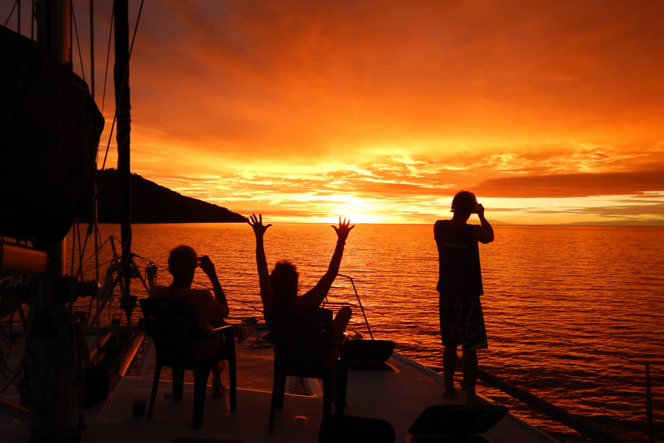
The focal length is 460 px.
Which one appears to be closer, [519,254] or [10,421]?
[10,421]

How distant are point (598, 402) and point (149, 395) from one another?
39.9 ft

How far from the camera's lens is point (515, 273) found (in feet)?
153

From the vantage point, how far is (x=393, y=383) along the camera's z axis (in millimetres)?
5253

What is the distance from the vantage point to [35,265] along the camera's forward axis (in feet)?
8.33

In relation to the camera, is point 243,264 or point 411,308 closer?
point 411,308

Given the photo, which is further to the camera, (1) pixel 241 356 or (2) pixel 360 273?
(2) pixel 360 273

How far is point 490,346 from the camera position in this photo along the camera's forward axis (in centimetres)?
1769

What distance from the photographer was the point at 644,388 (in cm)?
1331

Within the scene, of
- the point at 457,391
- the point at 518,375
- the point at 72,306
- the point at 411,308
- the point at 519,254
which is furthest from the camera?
the point at 519,254

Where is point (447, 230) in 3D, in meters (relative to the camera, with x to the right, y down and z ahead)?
(1.13, 0.09, 4.48)

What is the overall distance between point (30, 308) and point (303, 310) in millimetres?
1911

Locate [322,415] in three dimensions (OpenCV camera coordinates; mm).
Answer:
(-90, 1762, 4103)

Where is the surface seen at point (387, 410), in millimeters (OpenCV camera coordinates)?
(529, 1815, 4367)

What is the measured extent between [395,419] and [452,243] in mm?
1721

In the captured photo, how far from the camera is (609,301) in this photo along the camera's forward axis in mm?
31217

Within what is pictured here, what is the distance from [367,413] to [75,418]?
2.44 meters

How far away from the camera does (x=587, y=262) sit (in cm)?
6412

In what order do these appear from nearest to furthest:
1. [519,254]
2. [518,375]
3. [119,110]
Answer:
1. [119,110]
2. [518,375]
3. [519,254]

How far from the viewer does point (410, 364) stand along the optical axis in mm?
6057

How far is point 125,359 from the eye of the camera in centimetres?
621

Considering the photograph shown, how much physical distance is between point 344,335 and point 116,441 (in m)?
1.94

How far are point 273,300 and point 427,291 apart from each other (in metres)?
30.7
